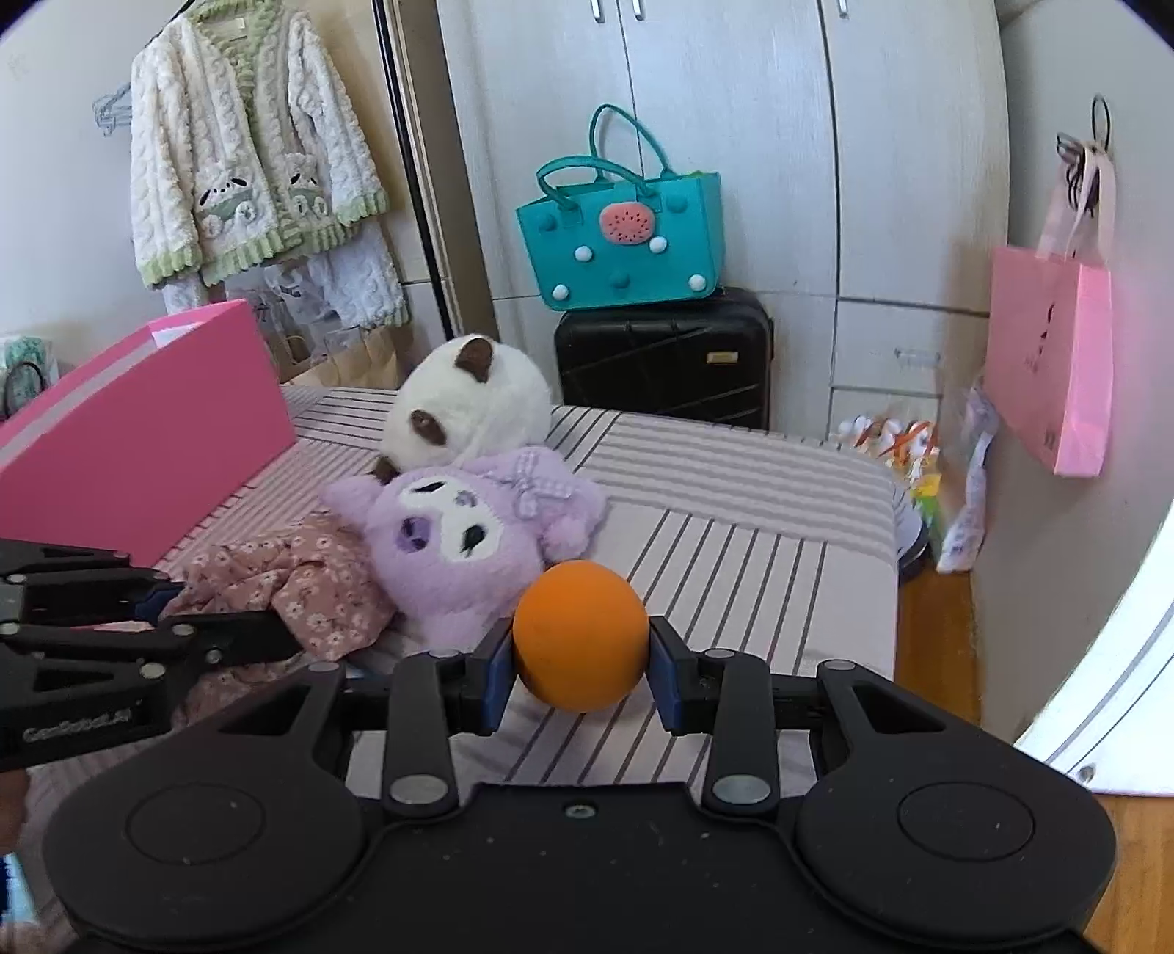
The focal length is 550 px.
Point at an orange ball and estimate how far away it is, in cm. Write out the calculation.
Location: (580, 624)
Edge pixels: (580, 561), (580, 712)
Size in pixels = 712 - 561 = 151 px
True size ≈ 3.9 cm
Depth = focal length * true size / size in pixels = 550 * 3.9 / 151 = 14.2 cm
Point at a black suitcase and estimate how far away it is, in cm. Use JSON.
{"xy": [674, 359], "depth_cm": 82.5}
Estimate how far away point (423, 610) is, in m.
0.18
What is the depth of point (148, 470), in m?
0.25
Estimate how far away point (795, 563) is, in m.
0.21
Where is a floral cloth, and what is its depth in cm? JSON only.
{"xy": [307, 571], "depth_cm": 17.3}
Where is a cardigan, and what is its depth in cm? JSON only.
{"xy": [250, 157], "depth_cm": 76.2}
